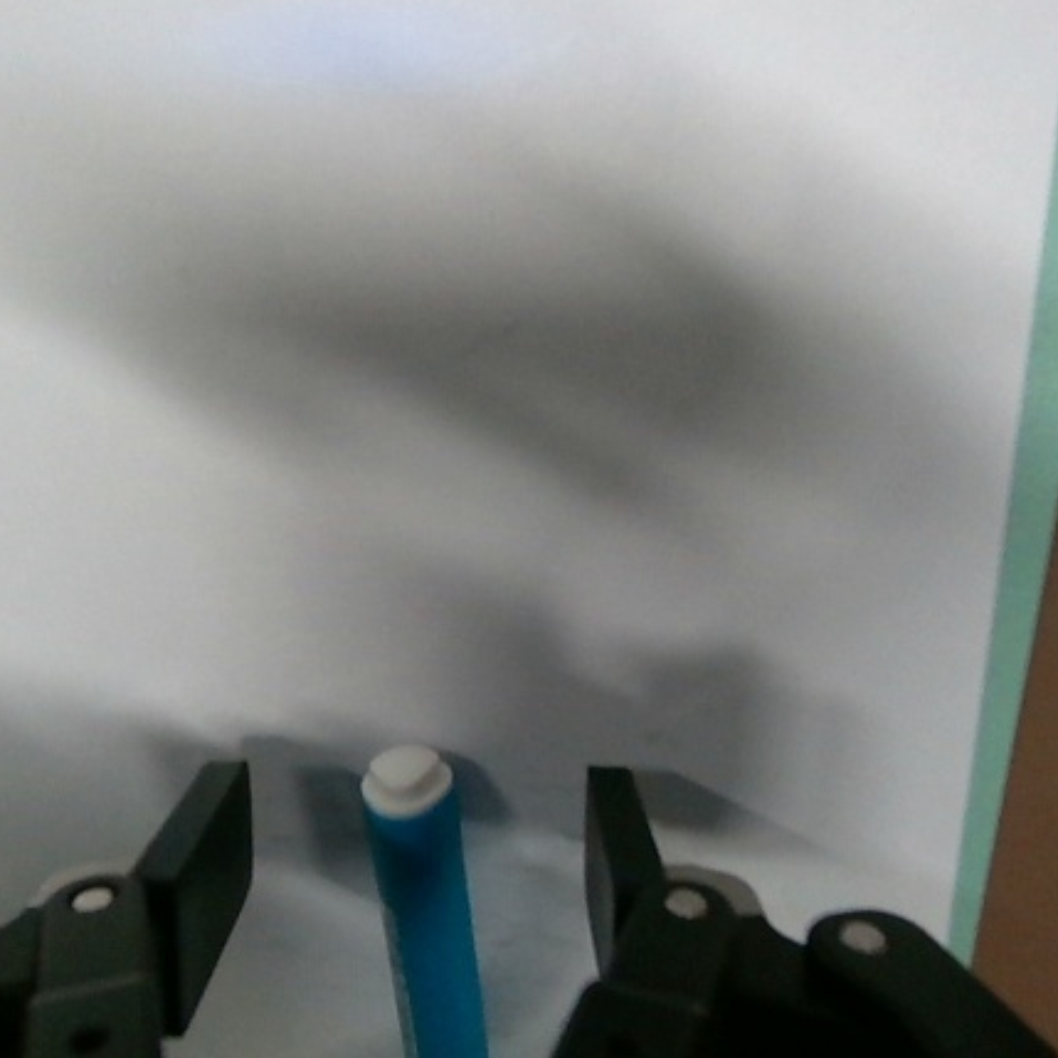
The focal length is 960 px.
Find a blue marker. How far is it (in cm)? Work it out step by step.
Location: (427, 911)
Opposite edges: (386, 907), (470, 898)
Size in the image = sqrt((470 - 386)^2 + (907 - 898)^2) = 84 px
Actual size ≈ 1.4 cm
Depth = focal length * actual size / size in the image = 960 * 1.4 / 84 = 16.0 cm
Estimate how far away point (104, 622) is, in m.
0.164
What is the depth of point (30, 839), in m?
0.178
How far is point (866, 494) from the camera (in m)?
0.146
